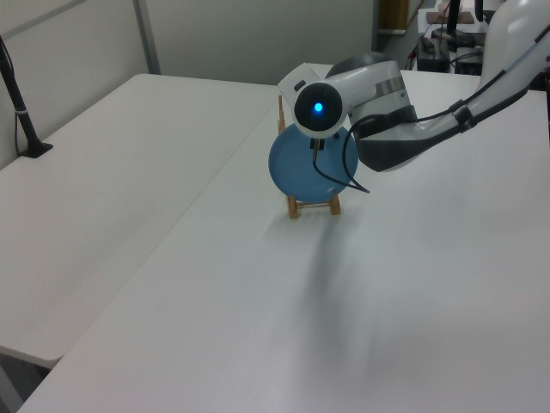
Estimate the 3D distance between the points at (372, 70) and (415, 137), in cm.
11.7
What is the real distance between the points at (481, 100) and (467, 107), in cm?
2.2
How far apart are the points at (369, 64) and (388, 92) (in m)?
0.050
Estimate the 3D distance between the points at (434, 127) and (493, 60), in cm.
12.1
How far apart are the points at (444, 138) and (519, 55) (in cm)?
14.8
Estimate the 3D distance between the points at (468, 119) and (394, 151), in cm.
11.6
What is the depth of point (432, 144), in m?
0.788
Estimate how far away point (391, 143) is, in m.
0.782
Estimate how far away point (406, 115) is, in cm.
78.5
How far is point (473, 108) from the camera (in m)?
0.762
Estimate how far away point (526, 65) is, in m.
0.725
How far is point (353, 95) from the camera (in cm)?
76.2
